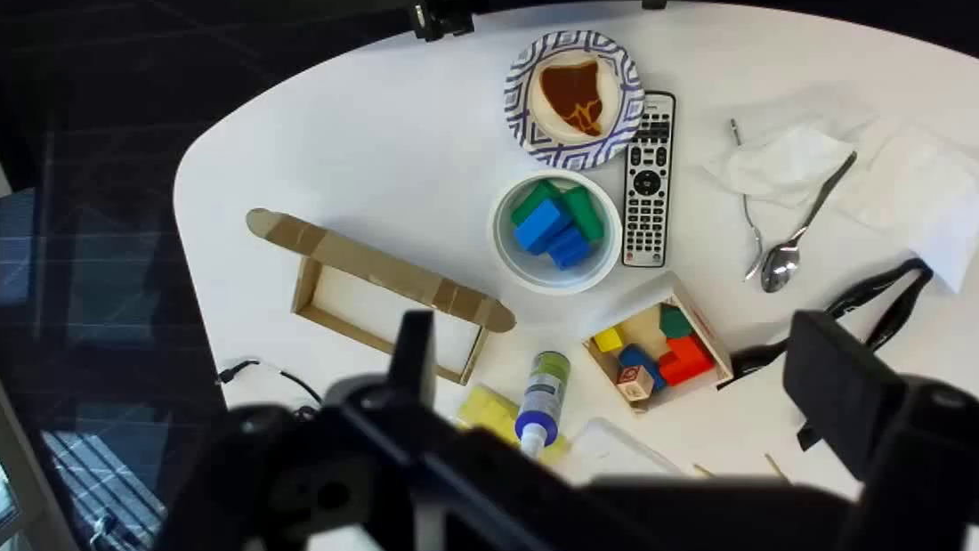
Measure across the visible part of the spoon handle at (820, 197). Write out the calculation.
True span ≈ 11.7 cm
Edge pixels: (790, 242), (854, 150)
Span in pixels = √((854 − 790)² + (242 − 150)²) = 112 px
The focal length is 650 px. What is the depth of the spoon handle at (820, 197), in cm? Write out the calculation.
Distance = focal length × true span / span in pixels = 650 × 11.7 / 112 = 67.9 cm
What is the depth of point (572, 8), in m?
0.702
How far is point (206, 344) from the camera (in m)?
2.060
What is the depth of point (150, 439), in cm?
229.8
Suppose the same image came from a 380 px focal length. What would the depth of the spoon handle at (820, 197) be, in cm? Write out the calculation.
Distance = focal length × true span / span in pixels = 380 × 11.7 / 112 = 39.7 cm
